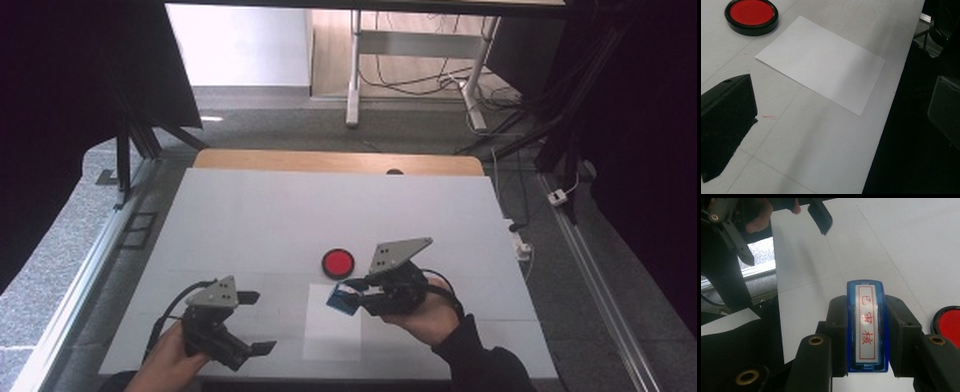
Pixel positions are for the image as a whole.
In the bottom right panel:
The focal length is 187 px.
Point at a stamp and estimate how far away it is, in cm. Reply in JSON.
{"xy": [867, 326], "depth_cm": 9.1}
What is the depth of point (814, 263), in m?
0.34
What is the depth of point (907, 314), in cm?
8.5
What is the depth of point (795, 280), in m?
0.32
